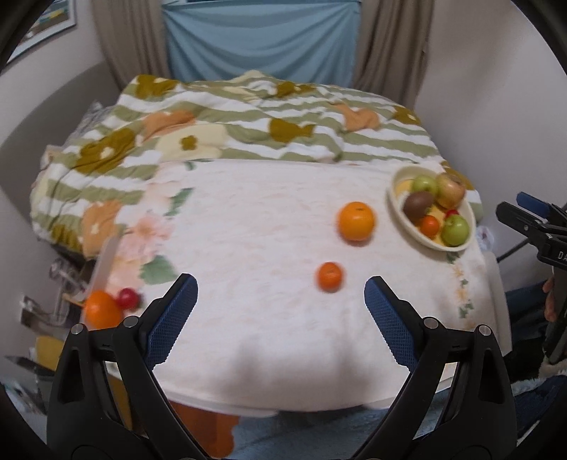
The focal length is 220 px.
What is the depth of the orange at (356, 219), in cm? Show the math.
Actual size ≈ 5.6 cm
Opposite edges: (356, 201), (356, 241)
Size in the image = 241 − 201 = 40 px
Depth = focal length × actual size / size in the image = 220 × 5.6 / 40 = 30.8 cm
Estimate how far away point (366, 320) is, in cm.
24.2
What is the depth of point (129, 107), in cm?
79.6
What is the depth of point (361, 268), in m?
0.287
